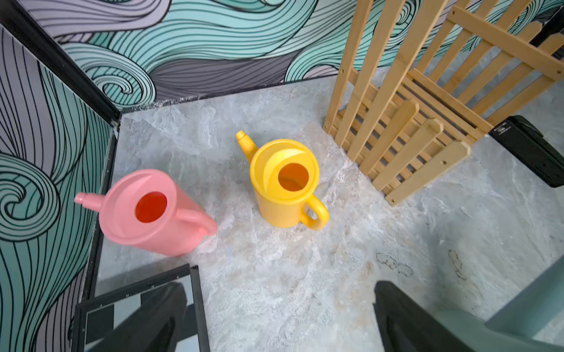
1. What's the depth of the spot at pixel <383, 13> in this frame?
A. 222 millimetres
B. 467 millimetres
A
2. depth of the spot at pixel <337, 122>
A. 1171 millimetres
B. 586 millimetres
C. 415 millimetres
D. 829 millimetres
C
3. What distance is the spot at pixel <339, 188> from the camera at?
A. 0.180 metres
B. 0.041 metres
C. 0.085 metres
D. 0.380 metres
D
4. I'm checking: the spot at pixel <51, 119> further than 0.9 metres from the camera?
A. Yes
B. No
B
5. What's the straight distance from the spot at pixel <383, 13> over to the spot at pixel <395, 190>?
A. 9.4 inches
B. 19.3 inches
A
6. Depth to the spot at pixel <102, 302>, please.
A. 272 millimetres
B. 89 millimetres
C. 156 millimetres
A
